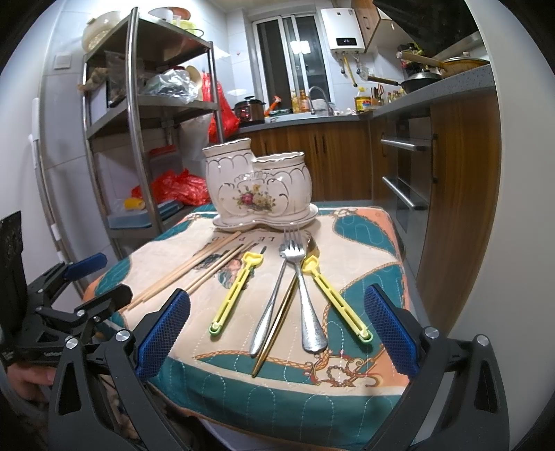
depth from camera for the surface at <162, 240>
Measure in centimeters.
Close to 37.8 cm.
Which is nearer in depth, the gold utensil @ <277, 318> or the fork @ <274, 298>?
The gold utensil is the nearer one.
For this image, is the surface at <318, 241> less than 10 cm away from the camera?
no
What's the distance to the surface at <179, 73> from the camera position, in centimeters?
Close to 60.1 cm.
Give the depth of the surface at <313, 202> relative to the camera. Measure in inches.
About 69.6 in.
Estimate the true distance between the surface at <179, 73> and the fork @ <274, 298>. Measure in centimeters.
~87.0 cm
